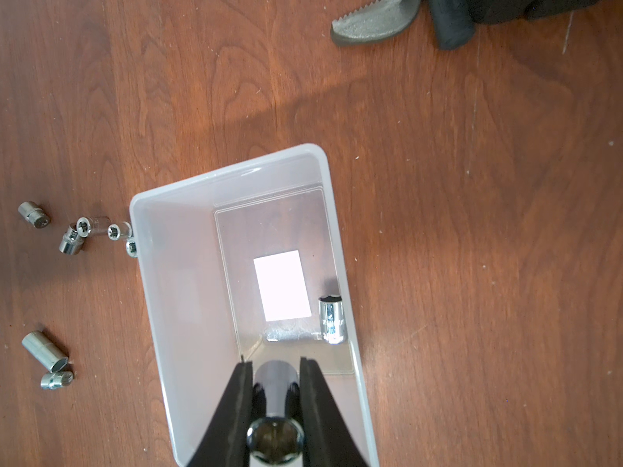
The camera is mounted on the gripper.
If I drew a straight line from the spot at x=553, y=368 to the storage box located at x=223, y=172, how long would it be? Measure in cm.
approx. 21.2 cm
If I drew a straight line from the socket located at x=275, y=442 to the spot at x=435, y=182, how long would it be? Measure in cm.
approx. 15.9 cm
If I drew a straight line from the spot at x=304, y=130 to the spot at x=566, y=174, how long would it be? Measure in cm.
approx. 15.0 cm
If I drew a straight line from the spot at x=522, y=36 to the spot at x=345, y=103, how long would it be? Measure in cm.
approx. 9.8 cm
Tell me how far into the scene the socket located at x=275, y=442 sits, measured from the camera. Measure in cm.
approx. 6.0 cm
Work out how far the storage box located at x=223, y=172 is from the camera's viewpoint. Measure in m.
approx. 0.123 m
